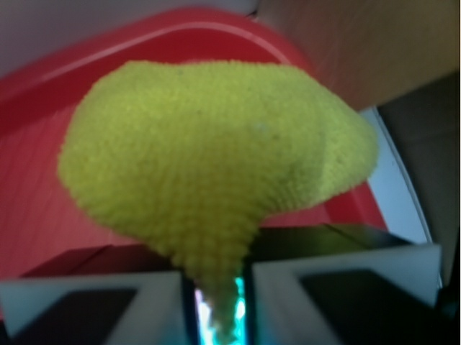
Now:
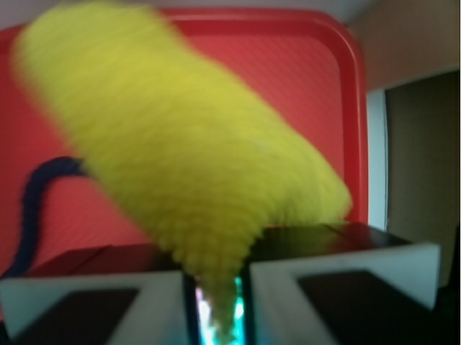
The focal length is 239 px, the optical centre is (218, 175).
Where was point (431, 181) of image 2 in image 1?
out of view
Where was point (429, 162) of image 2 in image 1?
out of view
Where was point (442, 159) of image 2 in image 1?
out of view
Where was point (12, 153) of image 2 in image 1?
out of view
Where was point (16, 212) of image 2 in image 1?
out of view
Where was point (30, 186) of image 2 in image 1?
out of view
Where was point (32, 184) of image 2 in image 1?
out of view
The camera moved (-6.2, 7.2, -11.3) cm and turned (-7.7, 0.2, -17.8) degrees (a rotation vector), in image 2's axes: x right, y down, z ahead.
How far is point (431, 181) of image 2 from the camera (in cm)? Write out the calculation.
In image 1: out of view, so can't triangulate
Estimated depth: about 20.2 cm
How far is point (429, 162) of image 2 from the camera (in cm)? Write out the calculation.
In image 1: out of view, so can't triangulate
Estimated depth: about 20.3 cm
